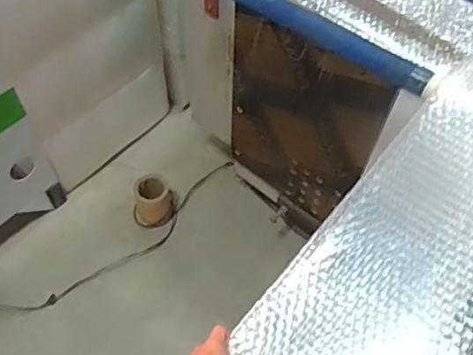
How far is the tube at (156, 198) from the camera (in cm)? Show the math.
Opposite edges: (153, 174), (153, 228)
True size ≈ 15.5 cm
Size in the image = 228 − 174 = 54 px
Focal length ≈ 510 px
Depth = focal length × true size / size in the image = 510 × 15.5 / 54 = 146.4 cm
